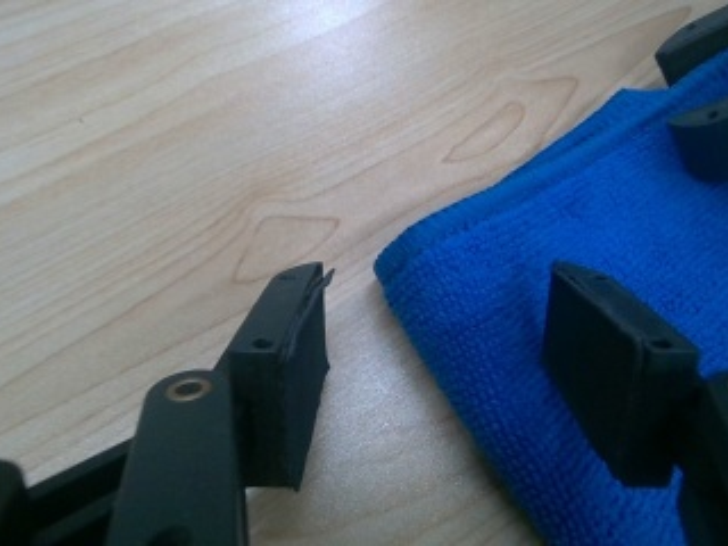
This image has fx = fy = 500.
From where the picture was taken, point (528, 255) is about 4.1 inches away.
The range from the camera to point (371, 23) is 6.7 inches.
Along the camera's viewing axis, the towel @ (699, 262) is 4.4 inches out.
Between point (108, 283) and point (371, 23), the distance is 4.7 inches.
Looking through the camera, point (383, 415) is about 4.3 inches away.
Point (317, 224) has a depth from the camera of 5.2 inches.
Point (528, 255) and point (317, 224) are 2.2 inches apart.
Ranking point (490, 158) and point (108, 283) by depth, the farther comes out as point (490, 158).
